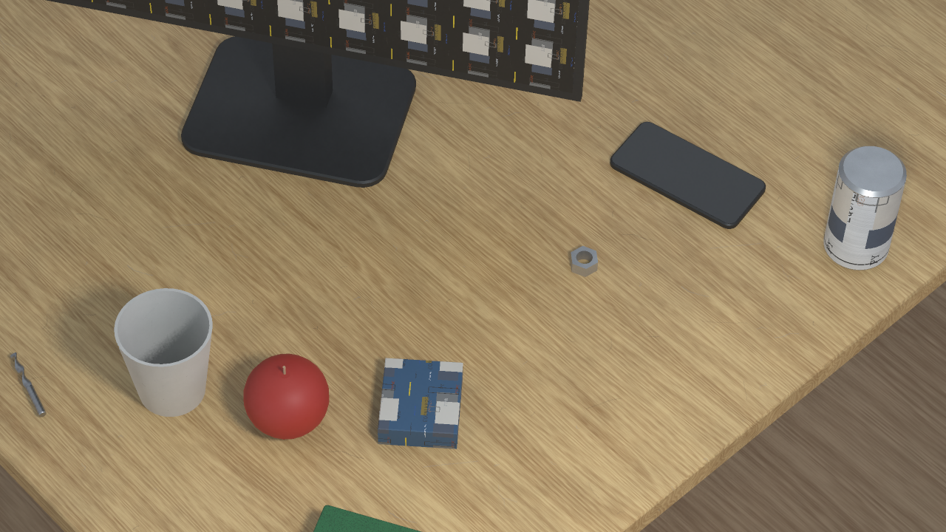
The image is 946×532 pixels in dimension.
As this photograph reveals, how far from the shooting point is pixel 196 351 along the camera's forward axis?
222.8cm

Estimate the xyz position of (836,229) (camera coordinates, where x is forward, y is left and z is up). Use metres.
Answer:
(2.394, -0.360, 0.036)

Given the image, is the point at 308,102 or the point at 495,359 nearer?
the point at 495,359

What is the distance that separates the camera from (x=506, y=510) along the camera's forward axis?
2.245 meters

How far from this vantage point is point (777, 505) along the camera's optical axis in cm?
322.6

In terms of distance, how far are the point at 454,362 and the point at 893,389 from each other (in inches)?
47.01

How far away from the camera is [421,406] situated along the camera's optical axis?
2284 millimetres

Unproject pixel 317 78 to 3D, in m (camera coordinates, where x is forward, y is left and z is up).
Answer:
(2.505, 0.161, 0.194)

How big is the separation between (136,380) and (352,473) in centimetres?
22.0

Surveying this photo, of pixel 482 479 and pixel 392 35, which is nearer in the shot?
pixel 482 479

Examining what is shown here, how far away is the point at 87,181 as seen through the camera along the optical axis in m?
2.483

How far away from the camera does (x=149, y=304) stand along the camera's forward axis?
2.278 meters

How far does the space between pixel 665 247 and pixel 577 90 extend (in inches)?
7.20

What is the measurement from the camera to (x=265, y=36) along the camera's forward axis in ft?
8.067

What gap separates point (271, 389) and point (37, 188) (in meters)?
0.402

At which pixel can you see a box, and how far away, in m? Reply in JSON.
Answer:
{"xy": [420, 403], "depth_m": 2.286}

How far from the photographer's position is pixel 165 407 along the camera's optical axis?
2.287 m

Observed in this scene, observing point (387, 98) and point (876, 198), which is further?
point (387, 98)
